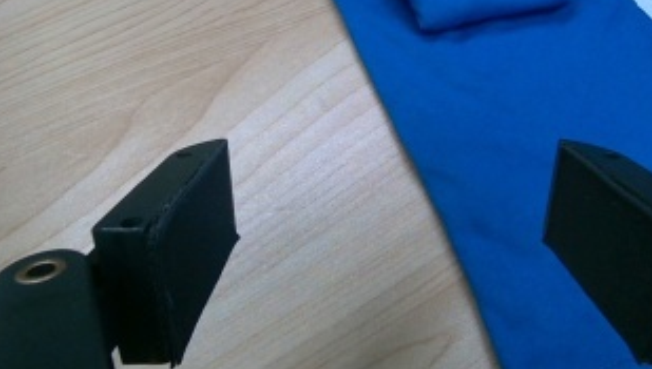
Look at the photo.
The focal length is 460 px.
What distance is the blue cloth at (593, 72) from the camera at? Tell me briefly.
I'd say 7.1in.
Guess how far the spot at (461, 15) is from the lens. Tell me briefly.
Maybe 7.2in.
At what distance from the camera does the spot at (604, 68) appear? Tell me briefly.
It's about 7.1in away.
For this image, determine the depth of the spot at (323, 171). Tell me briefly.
Looks like 6.5in.
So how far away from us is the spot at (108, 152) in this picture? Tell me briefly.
The camera is 6.7in from the spot at (108, 152).
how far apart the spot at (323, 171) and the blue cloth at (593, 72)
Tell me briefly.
Straight line: 4.7in.
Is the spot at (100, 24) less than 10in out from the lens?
yes
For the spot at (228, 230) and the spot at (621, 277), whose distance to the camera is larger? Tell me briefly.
It's the spot at (228, 230).
